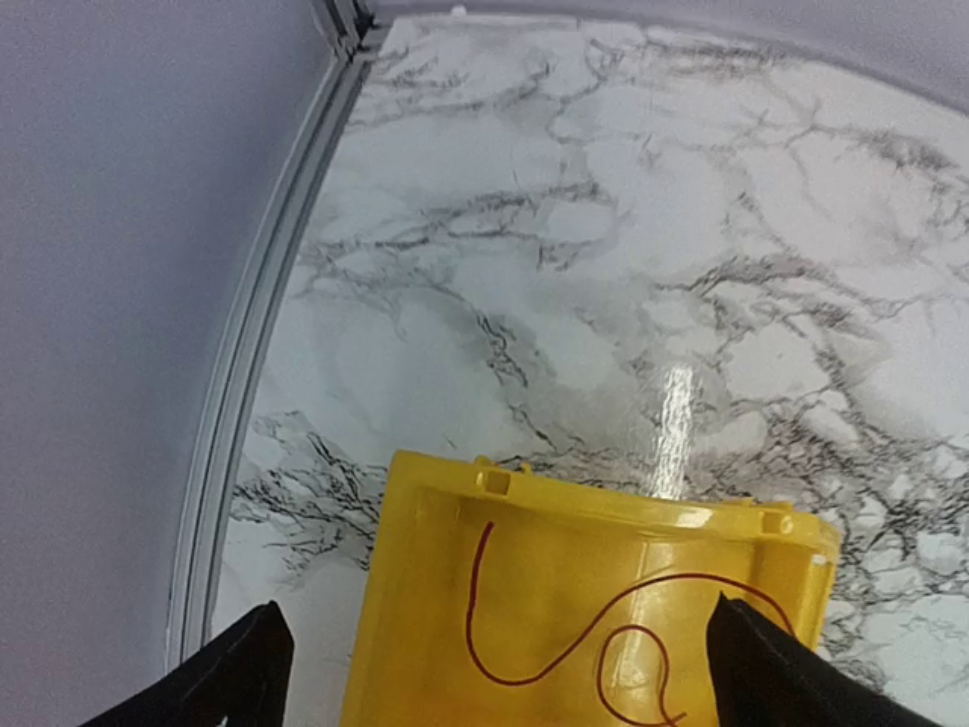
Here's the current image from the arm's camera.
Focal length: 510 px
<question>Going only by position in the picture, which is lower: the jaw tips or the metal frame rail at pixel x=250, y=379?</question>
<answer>The jaw tips are lower in the picture.</answer>
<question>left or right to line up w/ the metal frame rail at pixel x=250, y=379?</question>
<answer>Left, I think.</answer>
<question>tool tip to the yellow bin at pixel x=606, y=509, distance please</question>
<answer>It measures 6.7cm.</answer>
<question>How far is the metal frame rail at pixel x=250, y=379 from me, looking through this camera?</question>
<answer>Depth: 26.8cm.</answer>
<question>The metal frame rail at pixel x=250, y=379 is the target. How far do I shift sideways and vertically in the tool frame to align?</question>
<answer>You'd move 14.0cm left and 2.8cm down.</answer>
